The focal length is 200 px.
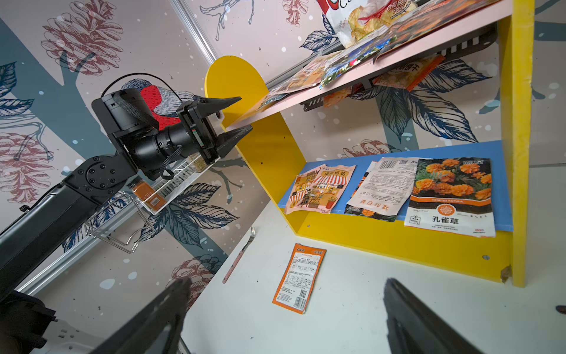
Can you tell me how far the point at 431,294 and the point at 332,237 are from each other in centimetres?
25.5

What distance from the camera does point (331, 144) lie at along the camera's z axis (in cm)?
81.6

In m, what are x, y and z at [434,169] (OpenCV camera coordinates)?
(0.306, -0.010, 0.403)

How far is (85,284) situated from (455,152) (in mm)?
999

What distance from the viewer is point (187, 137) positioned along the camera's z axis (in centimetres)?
33.6

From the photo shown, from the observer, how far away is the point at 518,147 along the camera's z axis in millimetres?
214

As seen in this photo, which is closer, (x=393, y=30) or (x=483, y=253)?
(x=393, y=30)

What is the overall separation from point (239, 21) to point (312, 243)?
2.423 ft

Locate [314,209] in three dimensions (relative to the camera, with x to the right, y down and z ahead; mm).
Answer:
(78, 80, 496)

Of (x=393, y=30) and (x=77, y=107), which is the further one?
(x=77, y=107)

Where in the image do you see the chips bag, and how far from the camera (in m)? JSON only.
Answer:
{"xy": [360, 21], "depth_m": 0.406}

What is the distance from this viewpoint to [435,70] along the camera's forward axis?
0.503 metres

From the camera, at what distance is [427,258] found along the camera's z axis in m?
0.424

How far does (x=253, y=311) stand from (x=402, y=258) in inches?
16.04

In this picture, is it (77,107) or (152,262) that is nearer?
(77,107)

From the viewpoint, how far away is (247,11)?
652 millimetres

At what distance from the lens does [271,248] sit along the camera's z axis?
0.701 m

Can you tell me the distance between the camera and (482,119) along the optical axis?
507 mm
